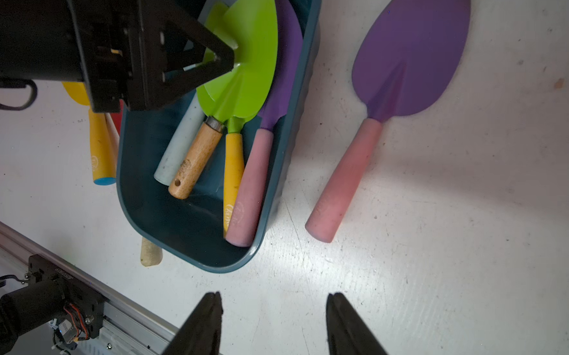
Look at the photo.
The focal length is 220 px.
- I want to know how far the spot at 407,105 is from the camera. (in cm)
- 18.5 cm
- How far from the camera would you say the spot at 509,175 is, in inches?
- 6.6 in
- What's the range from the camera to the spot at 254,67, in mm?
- 208 mm
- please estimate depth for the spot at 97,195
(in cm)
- 32.6 cm
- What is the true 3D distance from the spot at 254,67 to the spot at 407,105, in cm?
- 14.0 cm
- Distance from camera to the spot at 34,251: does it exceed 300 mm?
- yes
